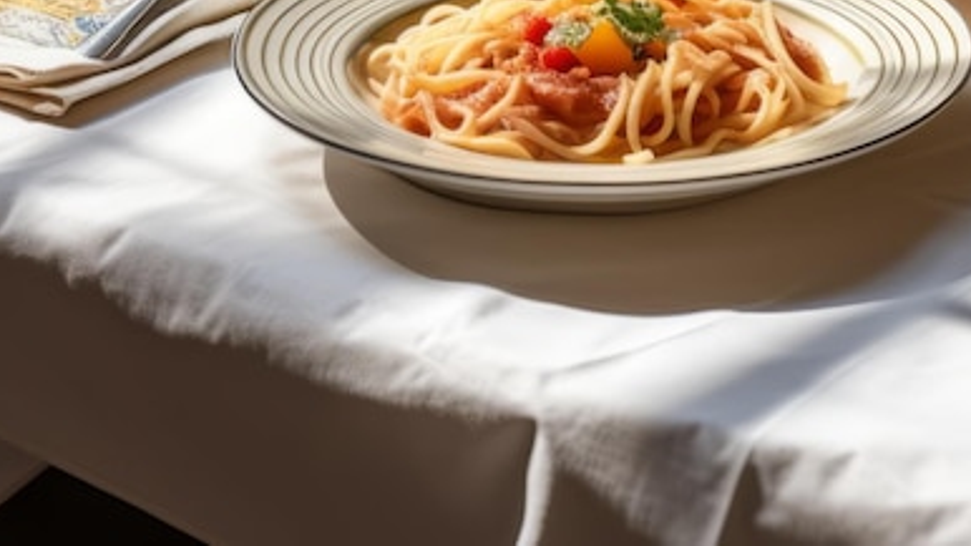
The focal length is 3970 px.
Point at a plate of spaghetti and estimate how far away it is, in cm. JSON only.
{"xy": [604, 64], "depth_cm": 145.2}
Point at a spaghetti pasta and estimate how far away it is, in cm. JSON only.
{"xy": [599, 69], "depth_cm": 145.3}
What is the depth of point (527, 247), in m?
1.382
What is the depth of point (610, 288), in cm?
135.5
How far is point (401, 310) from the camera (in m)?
1.344
